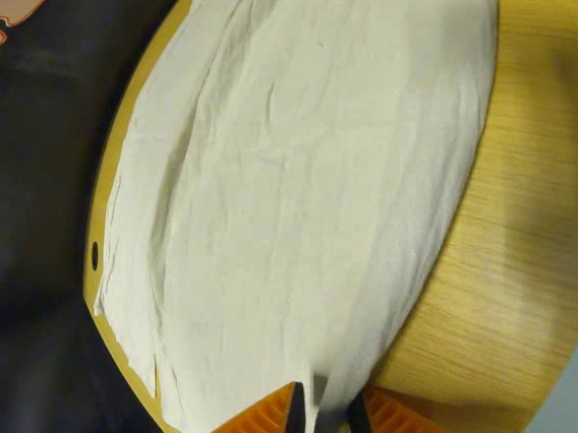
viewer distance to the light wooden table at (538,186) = 90 mm
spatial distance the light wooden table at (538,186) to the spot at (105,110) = 745 mm
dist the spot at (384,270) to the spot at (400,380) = 55 mm
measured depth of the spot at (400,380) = 114 mm
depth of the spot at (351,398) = 114 mm
